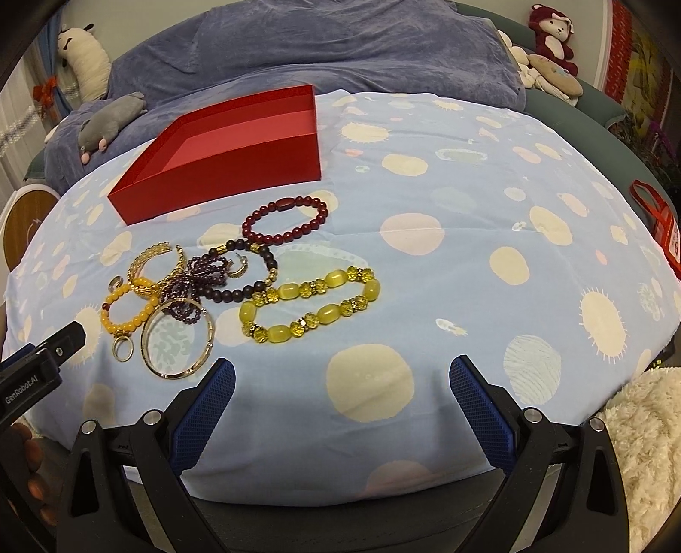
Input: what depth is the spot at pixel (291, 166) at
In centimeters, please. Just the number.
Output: 22.5
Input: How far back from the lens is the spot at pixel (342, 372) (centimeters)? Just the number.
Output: 13.6
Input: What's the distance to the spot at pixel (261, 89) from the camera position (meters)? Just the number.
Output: 0.745
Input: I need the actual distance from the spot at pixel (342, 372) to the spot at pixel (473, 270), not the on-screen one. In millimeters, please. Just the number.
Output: 112
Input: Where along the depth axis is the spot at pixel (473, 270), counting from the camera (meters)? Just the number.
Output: 0.170
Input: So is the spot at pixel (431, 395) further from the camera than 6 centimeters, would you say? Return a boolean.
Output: True
